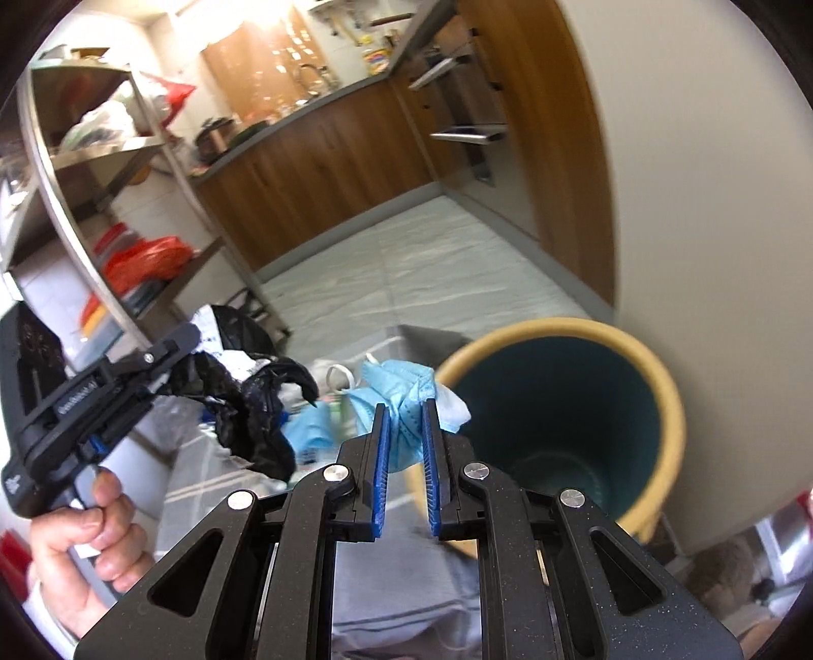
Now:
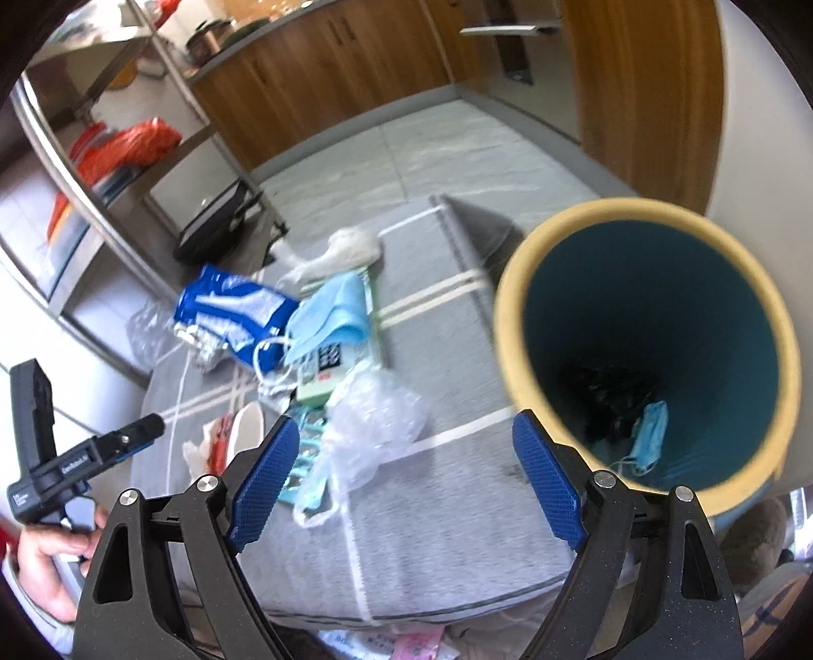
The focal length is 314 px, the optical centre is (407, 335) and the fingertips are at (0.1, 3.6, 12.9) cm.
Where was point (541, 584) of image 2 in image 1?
[437, 606]
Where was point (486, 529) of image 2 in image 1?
[401, 566]
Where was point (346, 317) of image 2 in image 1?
[317, 433]
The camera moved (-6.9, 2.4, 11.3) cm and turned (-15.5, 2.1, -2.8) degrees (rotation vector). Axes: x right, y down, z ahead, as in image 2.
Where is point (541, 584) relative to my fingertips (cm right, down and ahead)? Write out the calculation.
Match in image 1: (437, 606)
Lens distortion: too large to triangulate
Estimated depth ≈ 12.2 cm
Right of the camera ≈ 7.6 cm
Down from the camera ≈ 14.1 cm
Offset = (right, down, depth) − fingertips = (7.6, 14.1, 12.2) − (0.1, 3.6, 12.9) = (7.5, 10.5, -0.7) cm
Is that point where the fingertips would close? no
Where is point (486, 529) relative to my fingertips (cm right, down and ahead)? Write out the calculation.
Match in image 1: (401, 566)
Lens distortion: too large to triangulate
Estimated depth ≈ 15.2 cm
Right of the camera ≈ 4.6 cm
Down from the camera ≈ 11.2 cm
Offset = (right, down, depth) − fingertips = (4.6, 11.2, 15.2) − (0.1, 3.6, 12.9) = (4.5, 7.6, 2.3) cm
Is that point where the fingertips would close? no
